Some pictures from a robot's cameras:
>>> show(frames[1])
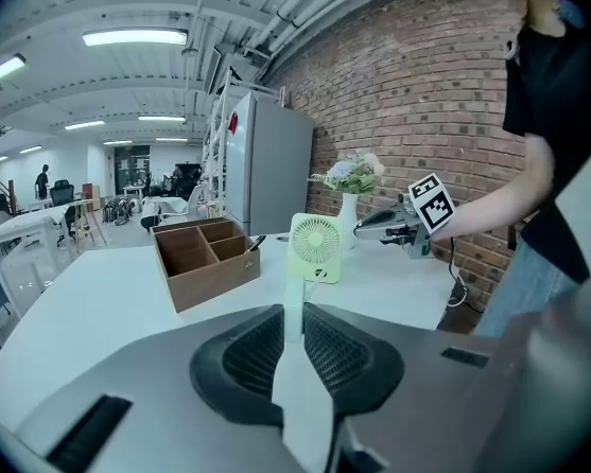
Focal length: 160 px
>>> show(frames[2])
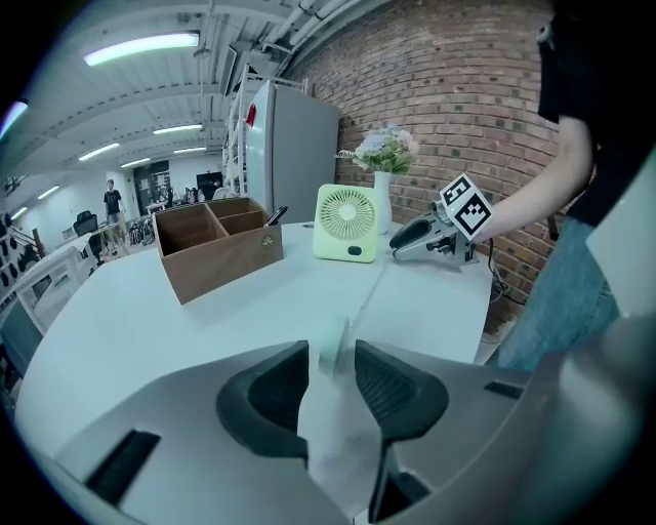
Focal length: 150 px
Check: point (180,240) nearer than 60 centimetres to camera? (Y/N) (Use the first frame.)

Y

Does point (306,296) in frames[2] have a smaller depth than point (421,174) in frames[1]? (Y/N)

Y

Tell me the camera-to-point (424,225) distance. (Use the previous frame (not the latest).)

around 24 centimetres

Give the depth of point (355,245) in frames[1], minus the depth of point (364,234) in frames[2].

33 centimetres

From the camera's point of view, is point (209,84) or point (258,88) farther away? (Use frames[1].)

point (209,84)

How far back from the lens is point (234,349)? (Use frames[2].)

around 13 centimetres

